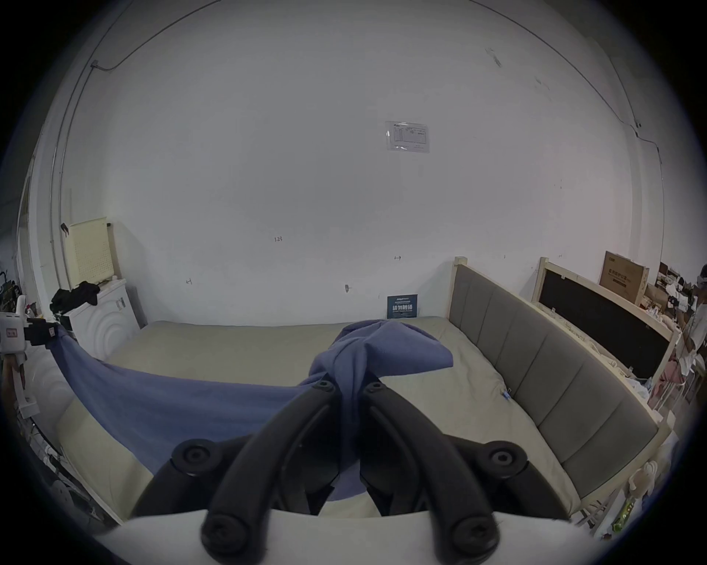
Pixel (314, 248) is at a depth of 1019 millimetres.
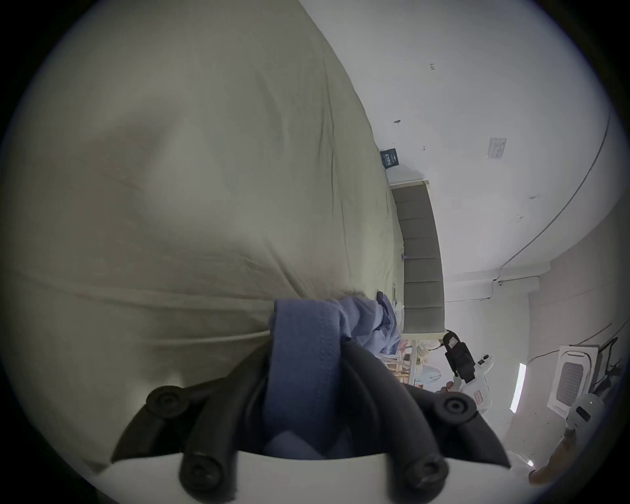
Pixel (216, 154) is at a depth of 97 millimetres.
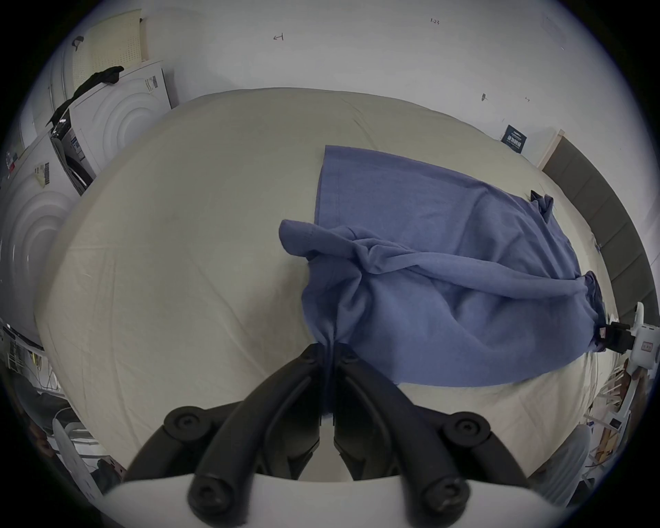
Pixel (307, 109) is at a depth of 371 millimetres.
